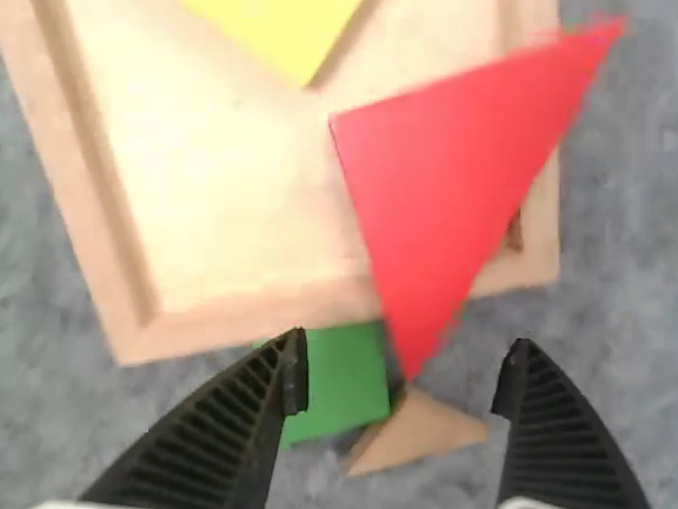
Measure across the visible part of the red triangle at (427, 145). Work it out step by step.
Real size ≈ 4.4 cm
Opposite edges: (362, 107), (521, 201)
Apparent size = sqrt((521 - 362)^2 + (201 - 107)^2) = 185 px
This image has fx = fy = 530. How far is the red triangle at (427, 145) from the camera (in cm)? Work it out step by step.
Distance = focal length * real size / apparent size = 530 * 4.4 / 185 = 12.6 cm
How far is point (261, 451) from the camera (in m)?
0.100
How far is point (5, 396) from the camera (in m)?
0.148
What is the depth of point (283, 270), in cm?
14.3
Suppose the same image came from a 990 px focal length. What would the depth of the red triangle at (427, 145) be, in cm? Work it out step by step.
Distance = focal length * real size / apparent size = 990 * 4.4 / 185 = 23.5 cm
